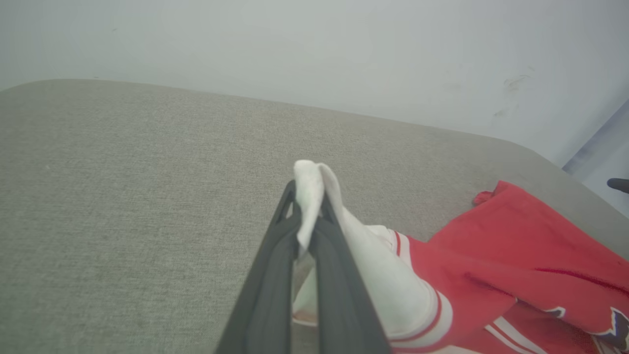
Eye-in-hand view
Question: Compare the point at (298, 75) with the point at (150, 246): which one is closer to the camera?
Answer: point at (150, 246)

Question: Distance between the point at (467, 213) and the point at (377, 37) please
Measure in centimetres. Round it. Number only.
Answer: 47

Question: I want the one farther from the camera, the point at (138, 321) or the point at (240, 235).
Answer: point at (240, 235)

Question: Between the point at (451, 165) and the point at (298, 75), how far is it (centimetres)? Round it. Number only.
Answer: 40

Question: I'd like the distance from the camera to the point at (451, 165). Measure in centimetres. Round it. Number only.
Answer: 37

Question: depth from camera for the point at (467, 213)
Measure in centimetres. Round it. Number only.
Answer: 27

